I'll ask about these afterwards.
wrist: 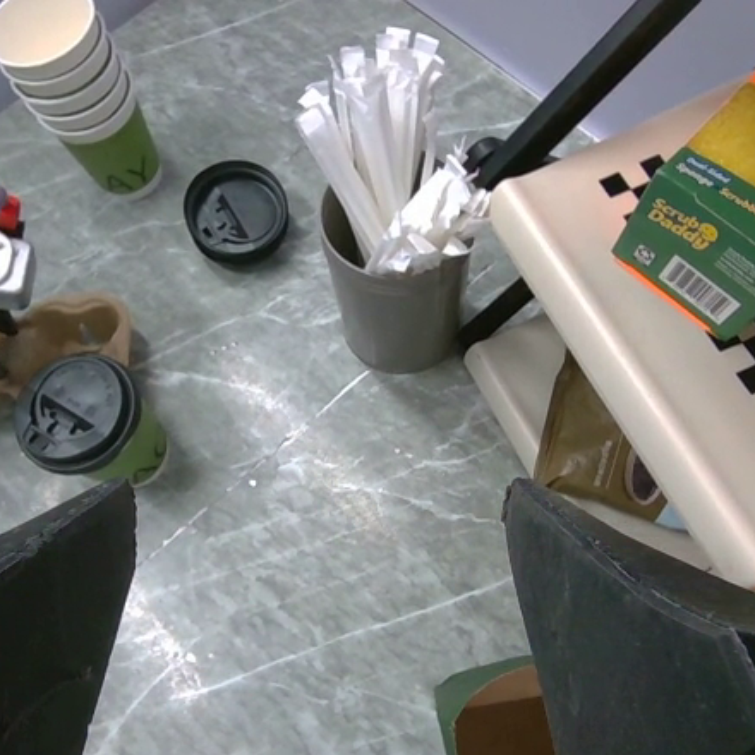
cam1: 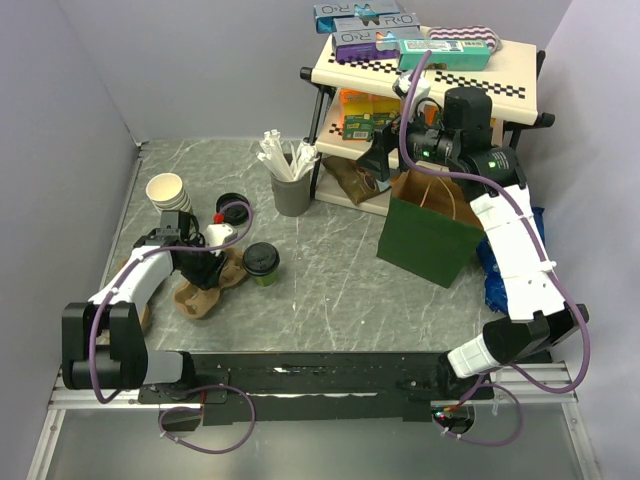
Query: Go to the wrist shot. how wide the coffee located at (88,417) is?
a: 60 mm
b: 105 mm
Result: b
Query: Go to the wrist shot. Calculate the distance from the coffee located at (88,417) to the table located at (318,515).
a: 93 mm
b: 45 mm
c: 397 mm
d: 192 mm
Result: d
